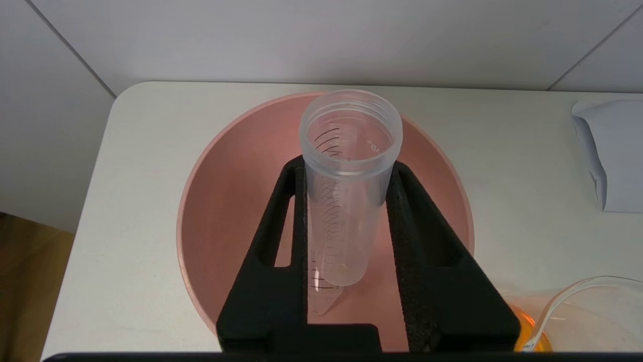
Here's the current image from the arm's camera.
Along the camera's viewing axis, the pink bowl near (236, 201) is 205 mm out.
From the camera's viewpoint, the farther of the spot at pixel (244, 126) and the white sheet near (610, 151) is the white sheet near (610, 151).
The distance of the pink bowl near (236, 201) from the white sheet near (610, 151) is about 302 mm.
